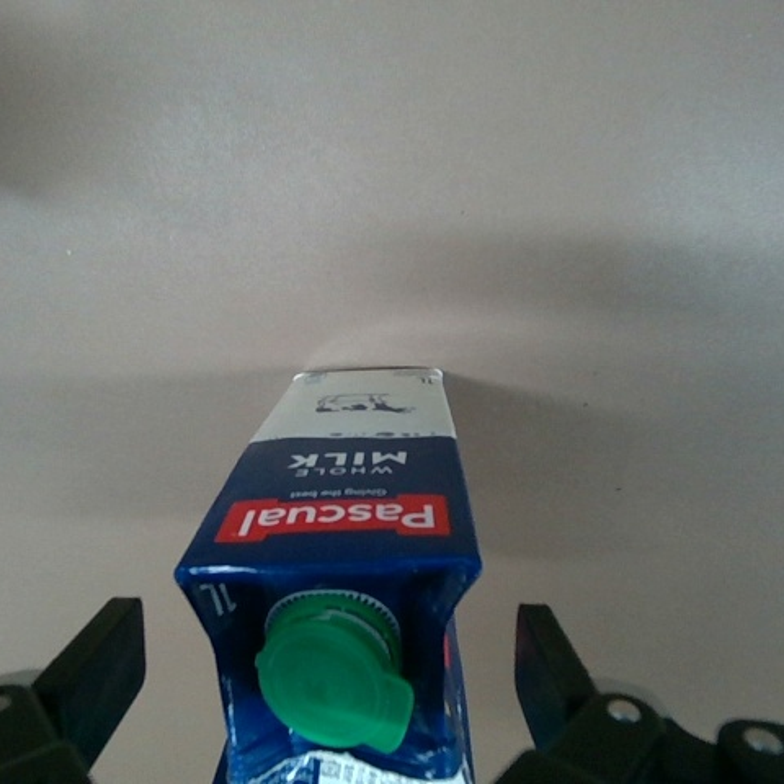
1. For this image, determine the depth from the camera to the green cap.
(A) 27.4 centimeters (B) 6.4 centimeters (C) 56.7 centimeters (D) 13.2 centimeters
(D) 13.2 centimeters
